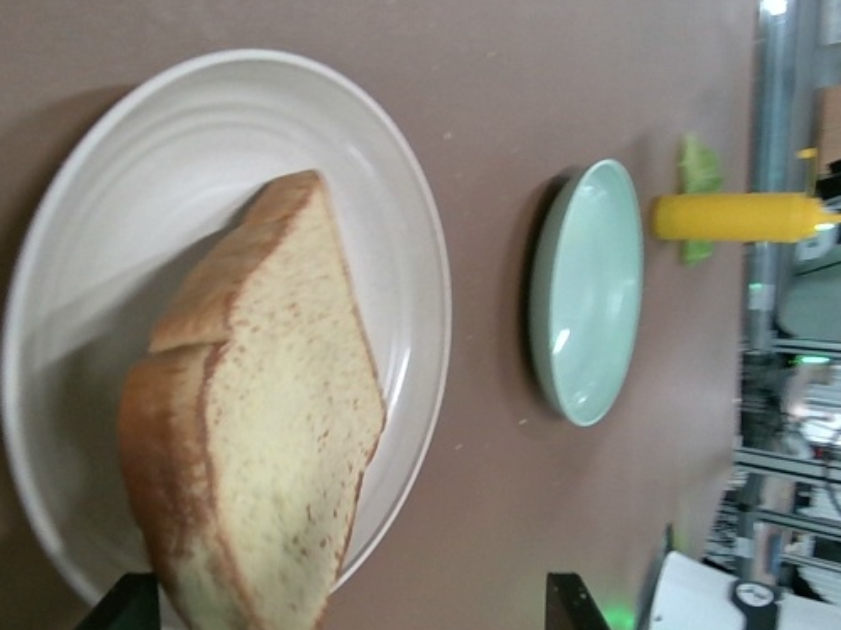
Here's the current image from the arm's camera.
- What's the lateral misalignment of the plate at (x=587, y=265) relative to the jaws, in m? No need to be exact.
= right: 0.16
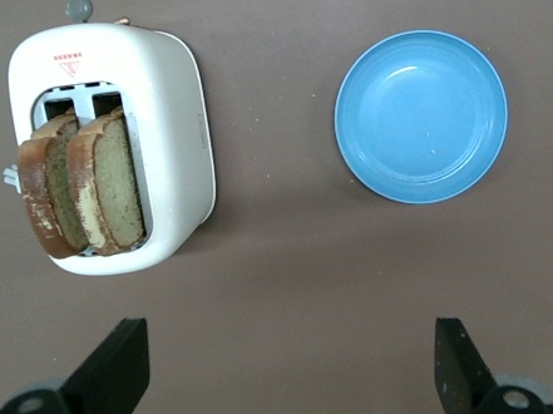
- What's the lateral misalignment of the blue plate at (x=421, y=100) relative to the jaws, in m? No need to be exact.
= right: 0.12
